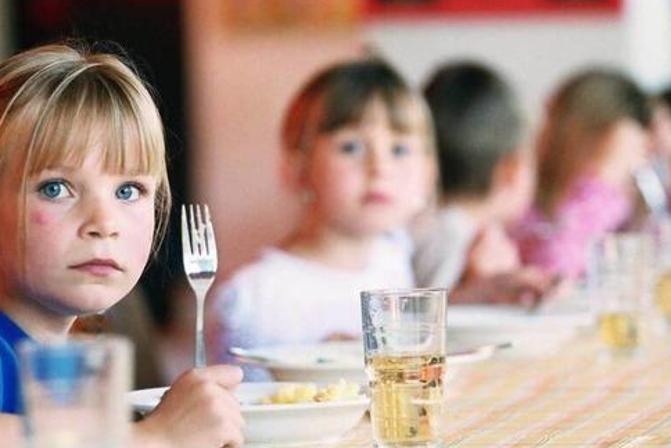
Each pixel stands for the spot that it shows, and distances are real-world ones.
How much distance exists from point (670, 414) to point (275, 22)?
7.22 meters

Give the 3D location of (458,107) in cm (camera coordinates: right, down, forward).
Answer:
(33, -32, 673)

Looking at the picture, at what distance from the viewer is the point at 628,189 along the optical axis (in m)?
7.36

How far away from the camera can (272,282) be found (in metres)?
4.85

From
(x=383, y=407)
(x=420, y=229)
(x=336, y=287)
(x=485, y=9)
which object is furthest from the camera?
(x=485, y=9)

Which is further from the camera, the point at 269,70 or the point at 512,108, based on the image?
the point at 269,70

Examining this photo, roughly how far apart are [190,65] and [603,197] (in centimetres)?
399

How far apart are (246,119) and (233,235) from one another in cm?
48

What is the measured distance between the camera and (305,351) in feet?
11.5

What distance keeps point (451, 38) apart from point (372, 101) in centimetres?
505

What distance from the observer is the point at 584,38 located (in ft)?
32.3

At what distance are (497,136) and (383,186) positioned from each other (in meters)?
1.91

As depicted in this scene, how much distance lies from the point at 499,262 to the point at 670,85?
130 inches

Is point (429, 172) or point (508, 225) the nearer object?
point (429, 172)

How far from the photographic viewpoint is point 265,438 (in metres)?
2.51

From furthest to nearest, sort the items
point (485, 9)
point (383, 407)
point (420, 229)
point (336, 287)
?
point (485, 9) > point (420, 229) > point (336, 287) > point (383, 407)

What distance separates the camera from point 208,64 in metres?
10.0

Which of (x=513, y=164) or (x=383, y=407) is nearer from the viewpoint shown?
(x=383, y=407)

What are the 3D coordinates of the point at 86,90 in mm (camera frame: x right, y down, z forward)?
(-276, -148, 2746)

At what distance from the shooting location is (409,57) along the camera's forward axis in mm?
9864

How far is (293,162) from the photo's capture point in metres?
5.07

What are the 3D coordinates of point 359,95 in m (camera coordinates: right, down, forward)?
(0.05, -0.25, 4.88)

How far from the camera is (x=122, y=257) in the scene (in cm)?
270
